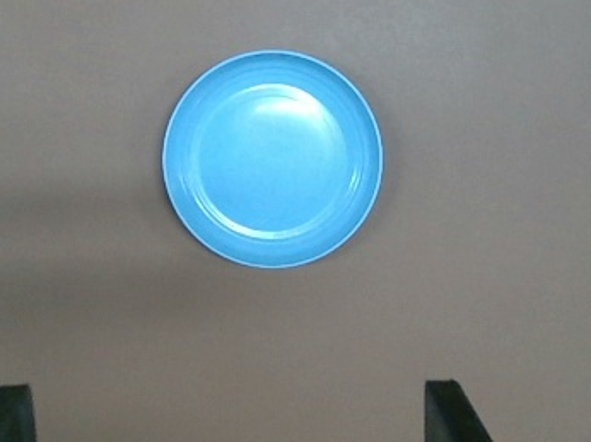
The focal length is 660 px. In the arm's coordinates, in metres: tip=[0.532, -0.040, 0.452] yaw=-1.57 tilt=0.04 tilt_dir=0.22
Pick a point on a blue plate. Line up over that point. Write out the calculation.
Blue plate: at (272, 159)
Going straight down, the gripper lands at: (263, 177)
Offset right in the image: about 0.008 m
Offset up in the image: about 0.016 m
Image right, in the arm's axes = (cos(yaw), sin(yaw)) = (cos(-1.57), sin(-1.57)) = (0.001, -1.000)
Image up, in the arm's axes = (-sin(yaw), cos(yaw)) = (1.000, 0.001)
Move = offset right * image right + offset up * image up = 0.008 * (0.001, -1.000) + 0.016 * (1.000, 0.001) = (0.016, -0.008) m
New position = tip + move = (0.532, -0.040) + (0.016, -0.008) = (0.548, -0.048) m
Distance to move = sqrt(0.016^2 + (-0.008)^2) = 0.018 m
Lined up already (within 0.02 m)? 0.018 < 0.02, so yes
